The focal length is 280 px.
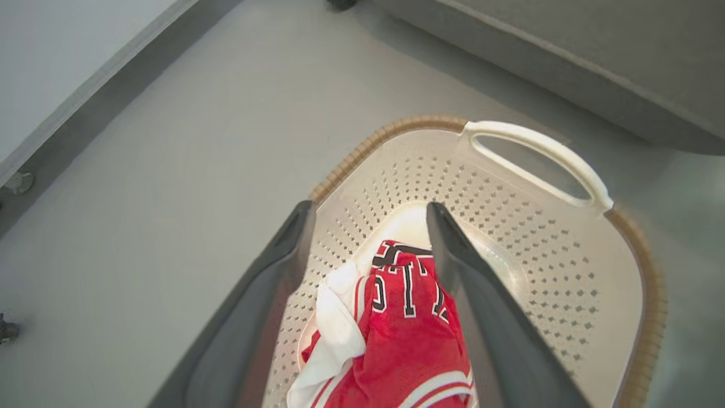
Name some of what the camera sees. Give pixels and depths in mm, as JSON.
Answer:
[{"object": "cream perforated basket", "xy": [544, 243], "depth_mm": 255}, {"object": "jersey", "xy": [407, 352], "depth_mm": 245}]

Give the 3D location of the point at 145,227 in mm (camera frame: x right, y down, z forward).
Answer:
(-315, 45, 392)

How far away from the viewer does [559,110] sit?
387 mm

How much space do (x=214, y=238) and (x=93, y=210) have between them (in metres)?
0.22

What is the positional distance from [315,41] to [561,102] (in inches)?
15.94

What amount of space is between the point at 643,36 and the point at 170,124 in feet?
1.98

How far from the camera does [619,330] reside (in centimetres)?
18.6

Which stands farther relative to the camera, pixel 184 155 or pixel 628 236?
pixel 184 155

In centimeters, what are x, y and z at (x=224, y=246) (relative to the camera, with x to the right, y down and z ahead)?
(-18.6, 6.8, 37.0)

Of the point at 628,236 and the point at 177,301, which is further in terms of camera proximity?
the point at 177,301

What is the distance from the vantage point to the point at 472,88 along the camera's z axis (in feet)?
1.37

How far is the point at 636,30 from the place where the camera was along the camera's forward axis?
22.0 cm

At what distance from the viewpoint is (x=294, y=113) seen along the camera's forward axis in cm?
43.5

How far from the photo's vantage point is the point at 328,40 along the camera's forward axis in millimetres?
483

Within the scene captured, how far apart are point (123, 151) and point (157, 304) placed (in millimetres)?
267

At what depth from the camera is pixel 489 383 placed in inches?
2.29

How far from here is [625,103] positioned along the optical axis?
278 millimetres

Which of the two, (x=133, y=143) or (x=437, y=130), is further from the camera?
(x=133, y=143)
